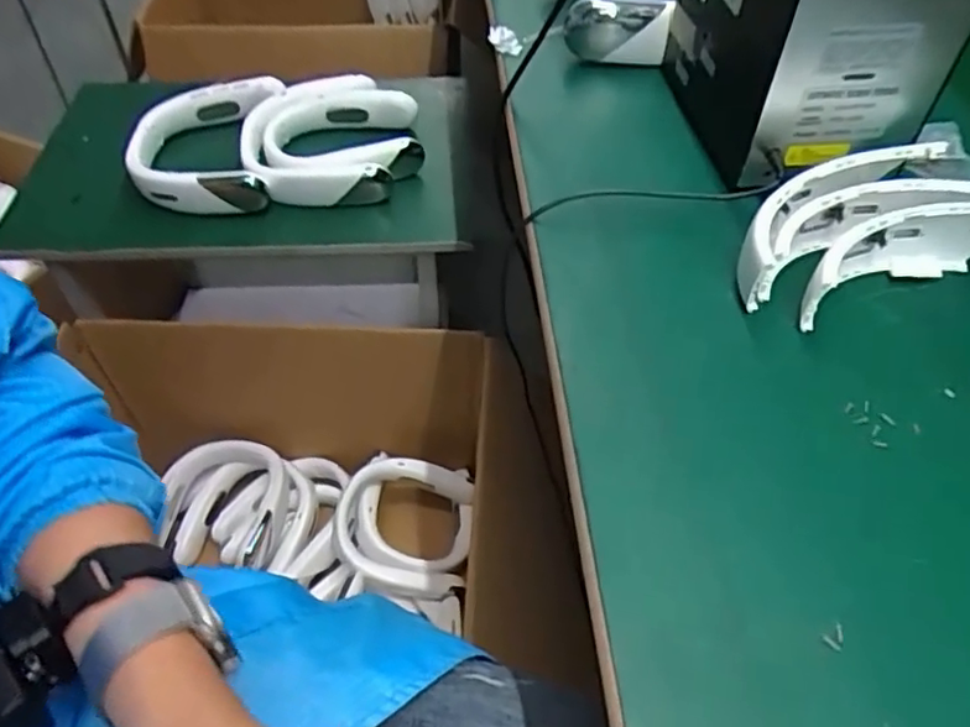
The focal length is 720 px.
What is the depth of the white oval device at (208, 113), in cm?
95.5
